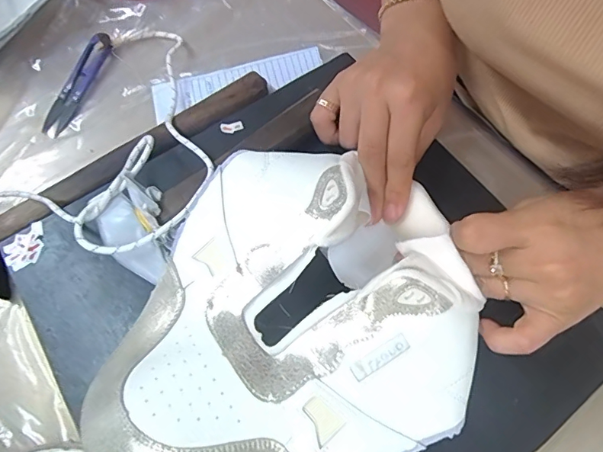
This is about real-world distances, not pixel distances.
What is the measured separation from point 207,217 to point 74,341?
11.5cm

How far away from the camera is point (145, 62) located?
41.2 cm

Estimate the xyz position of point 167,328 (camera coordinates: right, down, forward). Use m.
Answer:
(-0.075, 0.057, 0.266)

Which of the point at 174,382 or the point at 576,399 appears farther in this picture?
the point at 576,399

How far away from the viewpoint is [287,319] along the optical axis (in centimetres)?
25.6

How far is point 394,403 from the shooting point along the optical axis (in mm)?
250

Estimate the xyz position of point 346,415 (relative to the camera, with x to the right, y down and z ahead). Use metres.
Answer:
(0.024, 0.100, 0.245)

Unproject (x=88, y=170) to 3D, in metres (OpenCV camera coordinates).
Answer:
(-0.161, -0.043, 0.358)

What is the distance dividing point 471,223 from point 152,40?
335mm

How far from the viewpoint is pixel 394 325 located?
0.248 metres

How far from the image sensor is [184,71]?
0.410 metres

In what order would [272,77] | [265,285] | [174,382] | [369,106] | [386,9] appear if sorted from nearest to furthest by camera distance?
[174,382] → [265,285] → [369,106] → [386,9] → [272,77]

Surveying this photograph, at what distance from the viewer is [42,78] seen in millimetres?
414

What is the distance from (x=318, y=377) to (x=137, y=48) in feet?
1.097

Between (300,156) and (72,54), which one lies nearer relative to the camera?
(300,156)

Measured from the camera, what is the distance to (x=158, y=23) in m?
0.424

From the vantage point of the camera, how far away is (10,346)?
0.322 metres

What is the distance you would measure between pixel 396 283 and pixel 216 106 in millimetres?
216

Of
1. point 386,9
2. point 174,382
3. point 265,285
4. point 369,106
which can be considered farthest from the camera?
point 386,9

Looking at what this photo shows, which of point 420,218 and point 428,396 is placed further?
point 420,218

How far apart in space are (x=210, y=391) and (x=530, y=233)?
0.184m

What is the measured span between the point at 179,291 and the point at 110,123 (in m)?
0.189

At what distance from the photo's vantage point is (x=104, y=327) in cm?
30.5
